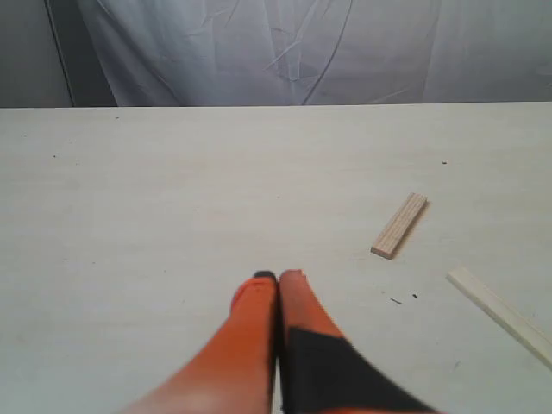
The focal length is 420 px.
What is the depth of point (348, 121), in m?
0.64
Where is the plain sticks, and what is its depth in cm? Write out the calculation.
Position in the image: (398, 224)
Endpoints: (391, 219), (409, 231)
Apparent size = sqrt((409 - 391)**2 + (231 - 219)**2) = 22 px
Physical size ~ 2.1 cm
Depth = focal length * physical size / apparent size = 420 * 2.1 / 22 = 40.1 cm
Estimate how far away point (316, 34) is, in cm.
74.4
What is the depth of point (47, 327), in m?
0.32
